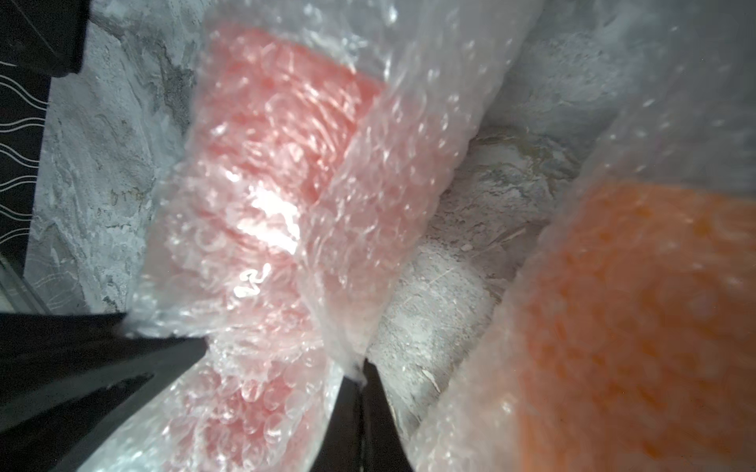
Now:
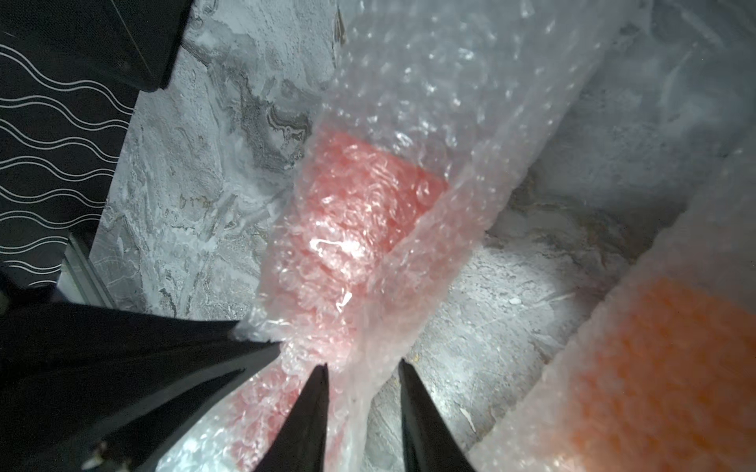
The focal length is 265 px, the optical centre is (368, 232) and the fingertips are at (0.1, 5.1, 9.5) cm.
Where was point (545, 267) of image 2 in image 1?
[493, 206]
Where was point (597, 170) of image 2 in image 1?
[537, 91]
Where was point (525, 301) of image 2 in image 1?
[476, 246]
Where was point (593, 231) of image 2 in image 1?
[538, 159]
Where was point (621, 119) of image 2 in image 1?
[556, 30]
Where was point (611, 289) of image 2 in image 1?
[556, 210]
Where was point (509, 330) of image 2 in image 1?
[463, 279]
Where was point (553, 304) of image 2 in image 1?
[504, 244]
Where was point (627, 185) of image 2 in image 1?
[568, 103]
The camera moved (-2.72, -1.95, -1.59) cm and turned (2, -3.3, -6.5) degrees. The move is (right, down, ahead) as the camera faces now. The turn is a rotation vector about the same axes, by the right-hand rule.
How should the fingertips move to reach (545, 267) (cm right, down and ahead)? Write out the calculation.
Same point in image 1: (493, 206)
Lens distortion: small, but non-square pixels can throw off triangulation
Estimated depth ≈ 15.7 cm
Right of the camera ≈ 10.5 cm
Down from the camera ≈ 1.9 cm
From the fingertips = (right, down, depth) - fingertips = (10.5, 1.9, 15.7) - (0.1, 5.1, 9.5) = (10.4, -3.2, 6.2) cm
Between the fingers? no
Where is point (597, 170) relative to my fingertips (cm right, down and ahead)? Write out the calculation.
Same point in image 1: (537, 91)
Lens distortion: small, but non-square pixels can throw off triangulation
Estimated depth ≈ 14.8 cm
Right of the camera ≈ 12.9 cm
Down from the camera ≈ -3.2 cm
From the fingertips = (right, down, depth) - fingertips = (12.9, -3.2, 14.8) - (0.1, 5.1, 9.5) = (12.8, -8.3, 5.3) cm
Between the fingers? no
